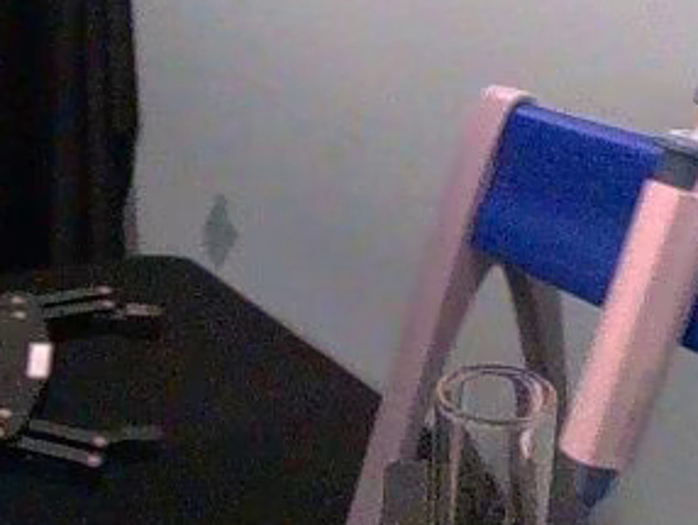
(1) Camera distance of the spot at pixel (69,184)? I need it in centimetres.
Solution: 107.3 cm
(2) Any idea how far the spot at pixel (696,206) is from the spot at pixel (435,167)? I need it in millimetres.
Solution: 349 mm
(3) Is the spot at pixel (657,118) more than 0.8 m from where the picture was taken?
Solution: no
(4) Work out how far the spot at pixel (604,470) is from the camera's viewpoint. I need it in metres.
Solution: 0.337 m
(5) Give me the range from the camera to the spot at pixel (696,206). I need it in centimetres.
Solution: 31.1 cm
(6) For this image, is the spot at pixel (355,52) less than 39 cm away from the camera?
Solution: no
